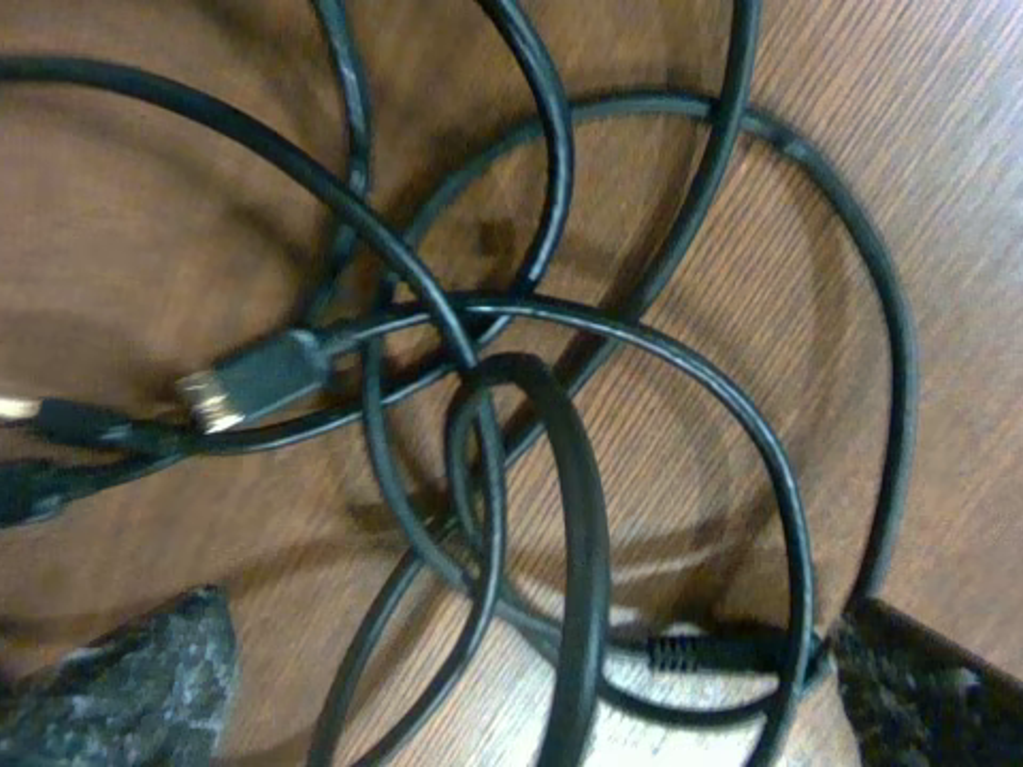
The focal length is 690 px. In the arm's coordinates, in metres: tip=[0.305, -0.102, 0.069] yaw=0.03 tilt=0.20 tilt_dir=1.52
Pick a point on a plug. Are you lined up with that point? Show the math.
Plug: pixel (278, 371)
Spot straight below the gripper: (544, 629)
Offset right in the picture: about -0.055 m
Offset up in the picture: about 0.022 m
Picture right, in the arm's axes = (cos(yaw), sin(yaw)) = (cos(0.03), sin(0.03)) = (1.000, 0.030)
Picture up, in the arm's axes = (-sin(yaw), cos(yaw)) = (-0.030, 1.000)
Move = offset right * picture right + offset up * picture up = -0.055 * (1.000, 0.030) + 0.022 * (-0.030, 1.000) = (-0.056, 0.020) m
Goal = tip + move = (0.305, -0.102) + (-0.056, 0.020) = (0.249, -0.082) m
Length of the move = sqrt((-0.056)^2 + 0.020^2) = 0.059 m
Lined up (within 0.02 m)? 0.059 >= 0.02, so no
